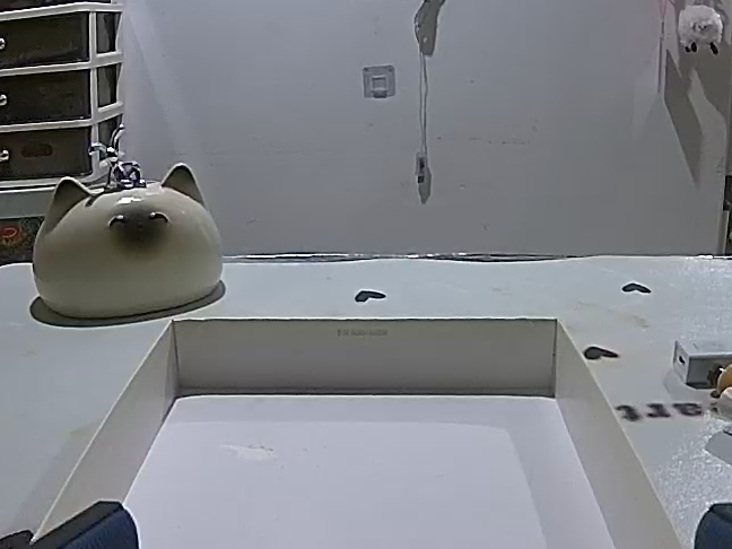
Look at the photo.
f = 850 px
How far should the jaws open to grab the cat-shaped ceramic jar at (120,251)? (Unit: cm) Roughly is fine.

I'd say 11 centimeters.

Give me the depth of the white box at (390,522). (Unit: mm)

I'd say 429 millimeters.

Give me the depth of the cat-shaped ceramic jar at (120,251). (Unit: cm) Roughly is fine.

69 centimeters.

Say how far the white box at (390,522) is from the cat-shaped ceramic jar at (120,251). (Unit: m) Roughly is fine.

The distance is about 0.39 meters.

